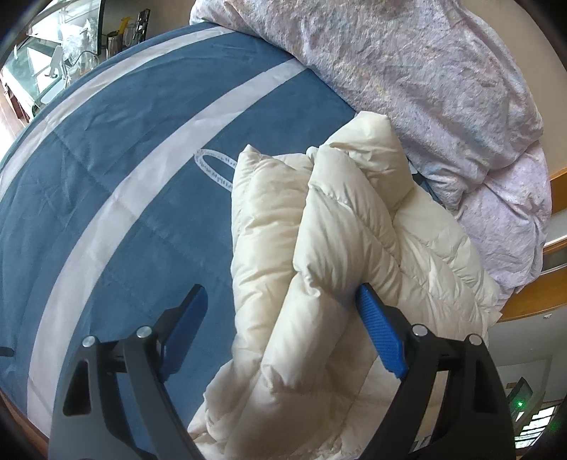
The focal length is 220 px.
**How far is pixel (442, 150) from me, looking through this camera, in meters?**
approx. 0.267 m

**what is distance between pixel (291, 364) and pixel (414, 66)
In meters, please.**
approx. 0.366 m

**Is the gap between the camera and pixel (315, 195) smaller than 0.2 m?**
yes

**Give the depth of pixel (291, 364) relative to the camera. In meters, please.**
approx. 0.079 m

